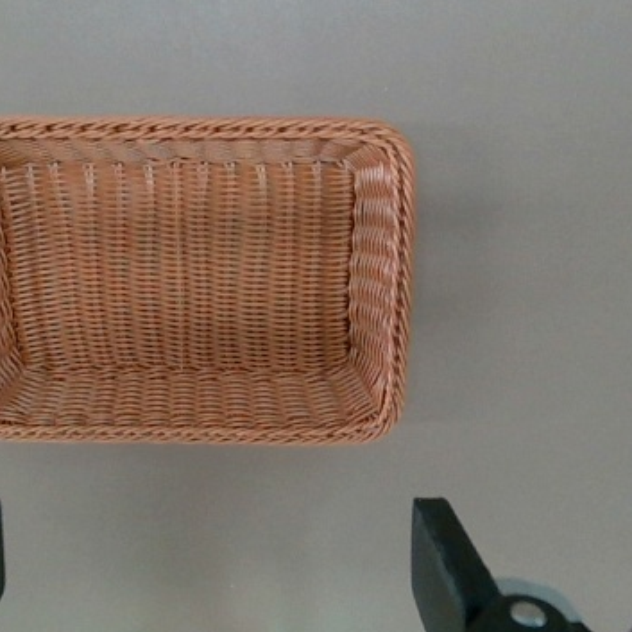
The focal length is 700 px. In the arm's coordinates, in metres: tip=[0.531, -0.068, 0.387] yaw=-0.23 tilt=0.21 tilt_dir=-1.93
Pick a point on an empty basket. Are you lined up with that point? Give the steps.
Empty basket: at (158, 135)
Spot straight below the gripper: (251, 188)
Error right in the picture ~ -0.060 m
Error up in the picture ~ 0.049 m
Picture right, in the arm's axes = (cos(yaw), sin(yaw)) = (cos(-0.23), sin(-0.23)) = (0.974, -0.228)
Picture up, in the arm's axes = (-sin(yaw), cos(yaw)) = (0.228, 0.974)
Move = error right * picture right + error up * picture up = -0.060 * (0.974, -0.228) + 0.049 * (0.228, 0.974) = (-0.047, 0.061) m
Goal = tip + move = (0.531, -0.068) + (-0.047, 0.061) = (0.484, -0.007) m
Distance to move = sqrt((-0.047)**2 + 0.061**2) = 0.077 m
Lined up (within 0.02 m)? 0.077 >= 0.02, so no
